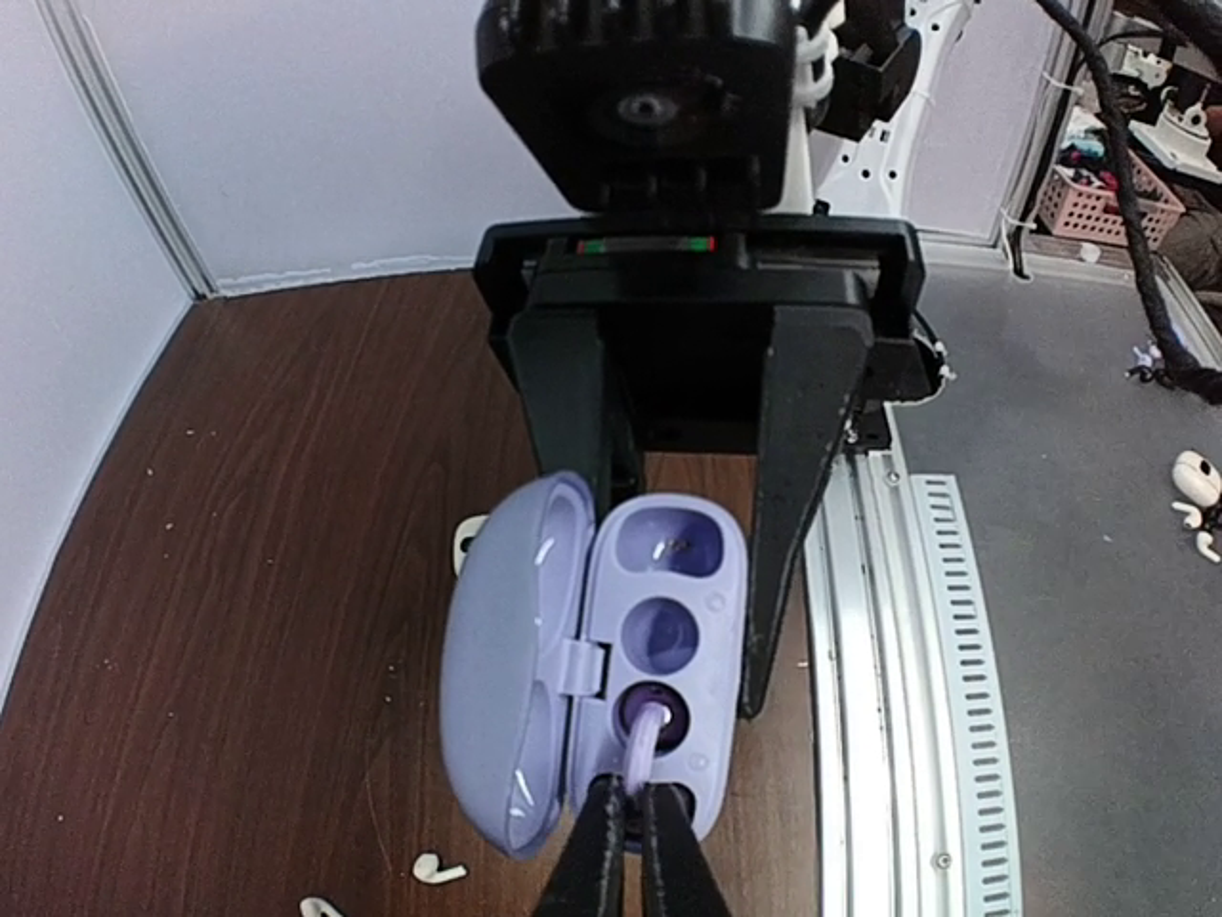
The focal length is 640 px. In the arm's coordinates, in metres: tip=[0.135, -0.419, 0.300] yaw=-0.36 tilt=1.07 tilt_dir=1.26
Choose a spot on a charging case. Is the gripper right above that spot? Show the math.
Charging case: at (575, 629)
Spot straight below the gripper: (634, 811)
Gap right in the image ≈ -0.009 m
Gap up in the image ≈ 0.031 m
Image right, in the arm's axes = (cos(yaw), sin(yaw)) = (cos(-0.36), sin(-0.36)) = (0.936, -0.352)
Image up, in the arm's axes = (-sin(yaw), cos(yaw)) = (0.352, 0.936)
Move = gap right × image right + gap up × image up = -0.009 × (0.936, -0.352) + 0.031 × (0.352, 0.936) = (0.002, 0.032) m
Goal = tip + move = (0.135, -0.419) + (0.002, 0.032) = (0.137, -0.387) m
Distance to move = √(0.002² + 0.032²) = 0.032 m
Lined up (within 0.02 m)? 0.032 ≥ 0.02, so no
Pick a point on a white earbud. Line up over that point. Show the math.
White earbud: at (426, 870)
Spot straight below the gripper: (634, 811)
Gap right in the image ≈ -0.142 m
Gap up in the image ≈ -0.008 m
Image right, in the arm's axes = (cos(yaw), sin(yaw)) = (cos(-0.36), sin(-0.36)) = (0.936, -0.352)
Image up, in the arm's axes = (-sin(yaw), cos(yaw)) = (0.352, 0.936)
Move = gap right × image right + gap up × image up = -0.142 × (0.936, -0.352) + (-0.008) × (0.352, 0.936) = (-0.136, 0.042) m
Goal = tip + move = (0.135, -0.419) + (-0.136, 0.042) = (-0.001, -0.377) m
Distance to move = √((-0.136)² + 0.042²) = 0.142 m
Lined up before moving (within 0.02 m)? 0.142 ≥ 0.02, so no
